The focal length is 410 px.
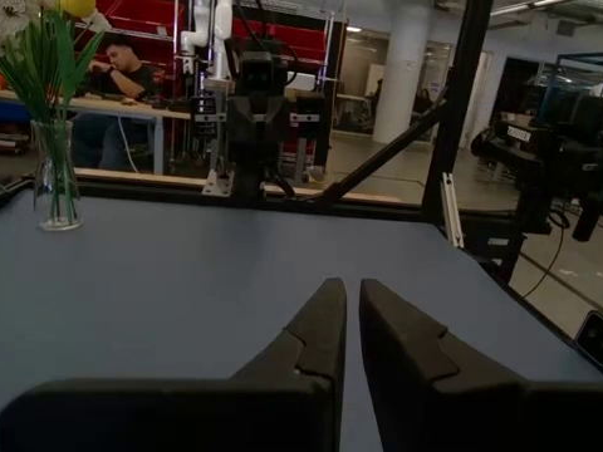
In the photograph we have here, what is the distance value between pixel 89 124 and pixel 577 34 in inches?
211.03

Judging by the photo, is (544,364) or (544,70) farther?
(544,70)

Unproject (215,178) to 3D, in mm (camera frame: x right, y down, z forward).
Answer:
(-171, -94, 824)

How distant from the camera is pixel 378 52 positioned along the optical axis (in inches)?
203.12

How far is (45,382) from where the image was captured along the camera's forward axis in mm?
315

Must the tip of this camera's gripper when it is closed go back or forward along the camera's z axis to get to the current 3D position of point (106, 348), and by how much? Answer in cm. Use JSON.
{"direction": "forward", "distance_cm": 25.1}

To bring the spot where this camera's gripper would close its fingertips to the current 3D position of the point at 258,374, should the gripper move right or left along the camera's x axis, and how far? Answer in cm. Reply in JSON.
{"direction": "left", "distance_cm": 2.1}

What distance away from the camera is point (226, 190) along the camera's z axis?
782 mm

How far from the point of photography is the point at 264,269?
1.768ft

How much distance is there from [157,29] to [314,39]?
1644 millimetres

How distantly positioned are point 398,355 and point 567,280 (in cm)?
332.2

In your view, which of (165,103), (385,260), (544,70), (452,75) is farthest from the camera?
(544,70)

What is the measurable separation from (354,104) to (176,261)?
4.995 m

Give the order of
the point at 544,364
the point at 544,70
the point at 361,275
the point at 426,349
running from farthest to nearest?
1. the point at 544,70
2. the point at 361,275
3. the point at 544,364
4. the point at 426,349

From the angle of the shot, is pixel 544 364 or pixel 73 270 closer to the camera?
pixel 544 364

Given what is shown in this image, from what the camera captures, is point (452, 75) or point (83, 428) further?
point (452, 75)

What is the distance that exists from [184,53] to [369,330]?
9.835 ft

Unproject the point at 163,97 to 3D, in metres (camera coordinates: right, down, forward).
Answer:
(-0.997, -0.937, 3.002)

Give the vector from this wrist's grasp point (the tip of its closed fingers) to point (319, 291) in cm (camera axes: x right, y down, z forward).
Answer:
(-1.1, -0.5, -1.5)

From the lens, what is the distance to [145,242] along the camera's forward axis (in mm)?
572

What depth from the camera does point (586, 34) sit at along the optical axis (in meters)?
4.685

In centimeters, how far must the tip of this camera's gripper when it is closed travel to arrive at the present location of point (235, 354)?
28.9

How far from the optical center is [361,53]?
5.170 metres

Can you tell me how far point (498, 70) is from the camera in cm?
496.3

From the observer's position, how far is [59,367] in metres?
0.331

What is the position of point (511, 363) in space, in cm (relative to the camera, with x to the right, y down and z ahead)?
(21.3, 13.9, 39.9)

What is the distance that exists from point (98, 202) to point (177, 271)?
0.285 m
